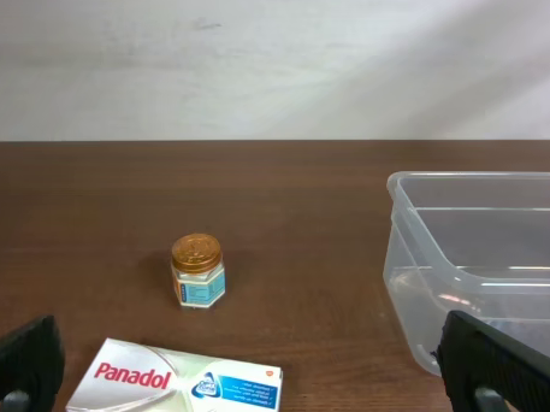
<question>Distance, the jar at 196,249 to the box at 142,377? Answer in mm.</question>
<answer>Close to 102 millimetres.</answer>
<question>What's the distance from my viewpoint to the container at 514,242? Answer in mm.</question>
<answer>It's about 349 millimetres away.</answer>
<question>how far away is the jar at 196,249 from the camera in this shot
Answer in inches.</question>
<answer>Its depth is about 12.2 inches.</answer>
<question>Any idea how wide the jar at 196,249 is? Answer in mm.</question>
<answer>roughly 41 millimetres</answer>
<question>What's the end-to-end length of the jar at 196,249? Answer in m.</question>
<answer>I'd guess 0.059 metres.</answer>
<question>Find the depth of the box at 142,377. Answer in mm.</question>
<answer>Its depth is about 239 millimetres.</answer>
